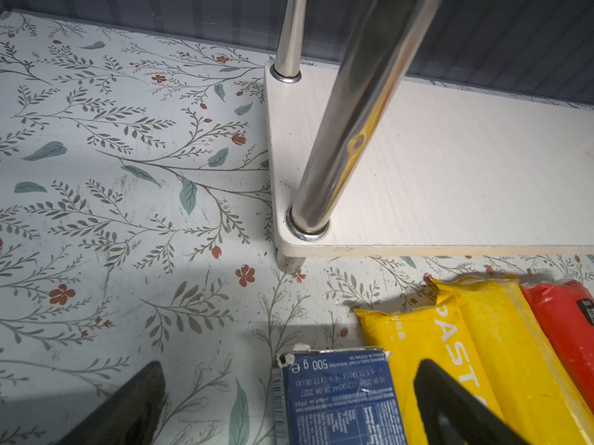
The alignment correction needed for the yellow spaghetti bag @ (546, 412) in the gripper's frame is 179 millimetres right and 99 millimetres down.
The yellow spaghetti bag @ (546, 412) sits 209 millimetres from the gripper's fingertips.
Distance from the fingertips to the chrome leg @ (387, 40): 109 millimetres.
